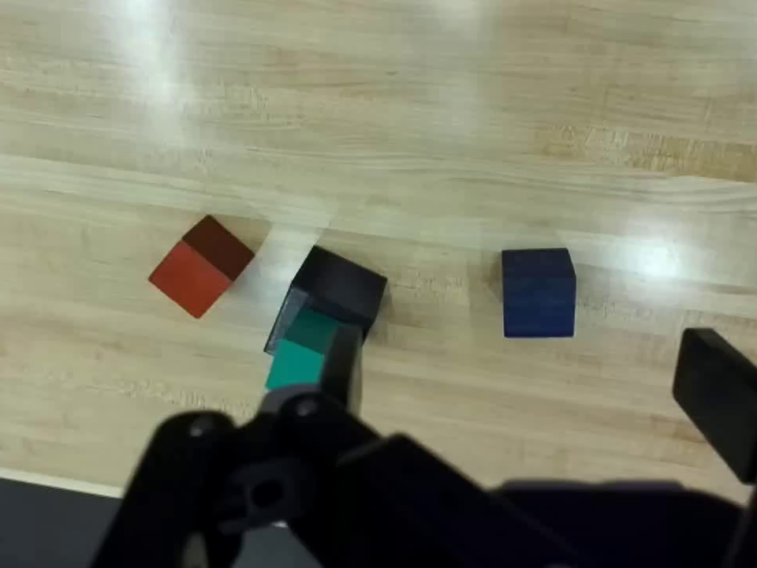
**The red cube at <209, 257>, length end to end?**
68 mm.

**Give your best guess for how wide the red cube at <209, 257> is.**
48 mm.

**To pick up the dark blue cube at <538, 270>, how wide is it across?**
50 mm.

